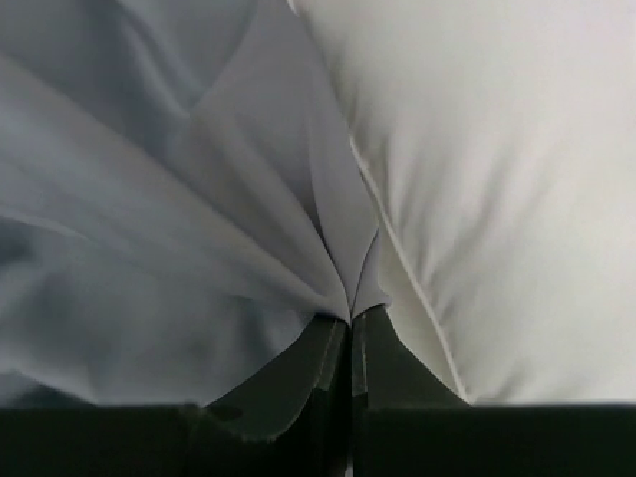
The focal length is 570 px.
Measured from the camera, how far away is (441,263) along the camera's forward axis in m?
0.211

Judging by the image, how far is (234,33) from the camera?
21.9 centimetres

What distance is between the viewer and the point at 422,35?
19.9cm

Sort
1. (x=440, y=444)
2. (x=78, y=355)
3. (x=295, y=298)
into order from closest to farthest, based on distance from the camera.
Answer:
(x=440, y=444) < (x=295, y=298) < (x=78, y=355)

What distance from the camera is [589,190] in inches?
7.40

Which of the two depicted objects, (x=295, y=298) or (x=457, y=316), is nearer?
(x=295, y=298)

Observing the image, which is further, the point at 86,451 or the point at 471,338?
the point at 471,338

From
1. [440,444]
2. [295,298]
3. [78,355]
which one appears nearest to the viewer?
[440,444]

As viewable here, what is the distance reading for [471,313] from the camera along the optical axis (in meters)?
0.207

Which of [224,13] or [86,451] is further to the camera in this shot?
[224,13]

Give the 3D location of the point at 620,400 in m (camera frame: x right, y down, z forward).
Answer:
(0.107, 0.057, 0.191)

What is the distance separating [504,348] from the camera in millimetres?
202

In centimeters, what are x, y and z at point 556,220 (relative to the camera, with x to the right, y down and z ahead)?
(8.3, -0.6, 19.0)

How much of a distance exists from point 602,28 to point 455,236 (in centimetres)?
8.9

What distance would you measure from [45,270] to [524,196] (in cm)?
16.4

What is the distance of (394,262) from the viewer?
0.228 meters

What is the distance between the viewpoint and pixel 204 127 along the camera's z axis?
19.1 centimetres

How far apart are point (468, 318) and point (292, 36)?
0.126 meters

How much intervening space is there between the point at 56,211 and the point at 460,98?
0.138 meters

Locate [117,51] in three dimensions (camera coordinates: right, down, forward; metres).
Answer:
(-0.074, -0.069, 0.216)

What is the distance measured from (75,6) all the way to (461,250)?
0.171 metres

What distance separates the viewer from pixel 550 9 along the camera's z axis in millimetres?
188

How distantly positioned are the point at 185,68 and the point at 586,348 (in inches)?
6.86
